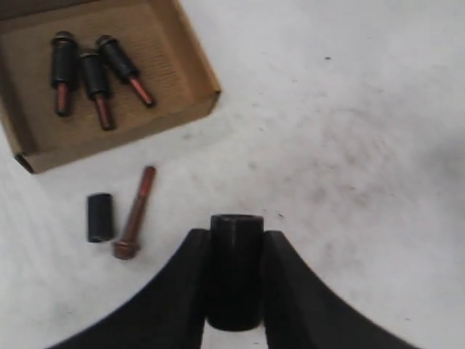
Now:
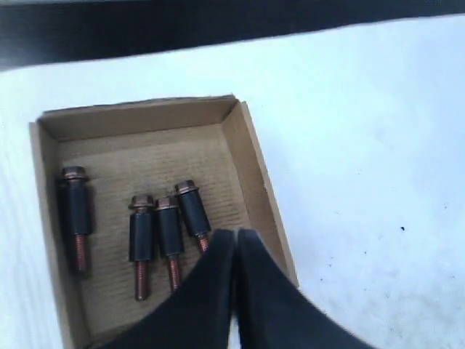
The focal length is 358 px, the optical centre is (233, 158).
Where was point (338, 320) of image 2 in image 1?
[275, 133]
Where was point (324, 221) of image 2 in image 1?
[251, 60]
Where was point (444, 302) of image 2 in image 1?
[372, 110]
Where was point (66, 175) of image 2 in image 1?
out of view
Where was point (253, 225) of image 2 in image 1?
[185, 68]
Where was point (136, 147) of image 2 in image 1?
[63, 18]
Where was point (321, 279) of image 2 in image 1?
[255, 104]
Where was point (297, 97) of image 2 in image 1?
out of view
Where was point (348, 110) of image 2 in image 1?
out of view
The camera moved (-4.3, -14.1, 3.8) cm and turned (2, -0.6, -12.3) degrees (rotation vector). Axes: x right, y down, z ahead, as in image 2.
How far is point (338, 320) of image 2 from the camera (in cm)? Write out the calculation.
Same point in image 1: (275, 133)
Lens distortion: small
Without the rotation = (275, 133) rotated by (-2, 0.6, 12.3) degrees = (282, 155)
Shift in y = 155 - 320 = -165 px
Pixels from centre = 155 - 158 = -3 px
Depth = (focal length * move down - pixels from centre * move ahead) / shift = (358 * (-14.1) - (-3) * 3.8) / (-165) = (-5047.8 - (-11.4)) / (-165) = -5036.4 / (-165) = 30.5 cm
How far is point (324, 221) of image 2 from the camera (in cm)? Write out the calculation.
Same point in image 1: (251, 60)
Lens distortion: small
Without the rotation = (251, 60) rotated by (-2, 0.6, 12.3) degrees = (274, 80)
Shift in y = 80 - 221 = -141 px
Pixels from centre = 80 - 158 = -78 px
Depth = (focal length * move down - pixels from centre * move ahead) / shift = (358 * (-14.1) - (-78) * 3.8) / (-141) = (-5047.8 - (-296.4)) / (-141) = -4751.4 / (-141) = 33.7 cm
